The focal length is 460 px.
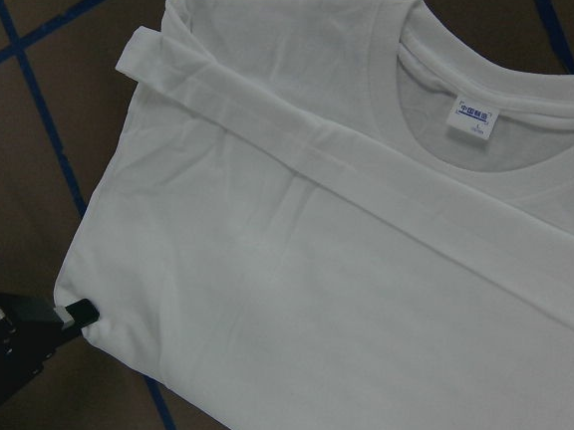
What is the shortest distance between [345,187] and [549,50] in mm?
165

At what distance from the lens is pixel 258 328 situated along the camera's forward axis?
1.239 feet

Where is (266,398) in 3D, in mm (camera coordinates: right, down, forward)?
(-17, 150, 377)

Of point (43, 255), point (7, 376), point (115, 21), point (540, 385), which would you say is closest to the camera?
point (7, 376)

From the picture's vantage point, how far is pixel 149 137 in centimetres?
37.7

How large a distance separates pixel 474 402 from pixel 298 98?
0.261m

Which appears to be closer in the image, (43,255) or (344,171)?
(344,171)

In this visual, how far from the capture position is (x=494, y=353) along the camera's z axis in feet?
1.113

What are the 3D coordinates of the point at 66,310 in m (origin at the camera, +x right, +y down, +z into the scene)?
(-0.177, 0.076, 0.367)

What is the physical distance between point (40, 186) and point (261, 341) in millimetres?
239

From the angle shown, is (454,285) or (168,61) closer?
(454,285)

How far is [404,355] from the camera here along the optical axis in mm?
353

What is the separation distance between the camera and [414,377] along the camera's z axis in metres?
0.352

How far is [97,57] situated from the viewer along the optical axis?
379mm

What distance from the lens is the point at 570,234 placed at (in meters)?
0.320

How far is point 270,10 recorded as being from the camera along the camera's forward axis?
0.345 meters

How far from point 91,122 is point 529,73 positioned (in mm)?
339

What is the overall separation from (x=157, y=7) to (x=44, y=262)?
0.245m

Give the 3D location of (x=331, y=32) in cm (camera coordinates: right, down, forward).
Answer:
(3.3, -13.5, 33.9)

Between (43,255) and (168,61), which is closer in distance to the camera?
(168,61)

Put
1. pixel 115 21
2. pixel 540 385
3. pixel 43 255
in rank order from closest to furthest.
pixel 540 385
pixel 115 21
pixel 43 255

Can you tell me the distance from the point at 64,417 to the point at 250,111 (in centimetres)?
33.3

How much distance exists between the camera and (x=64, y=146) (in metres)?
0.395
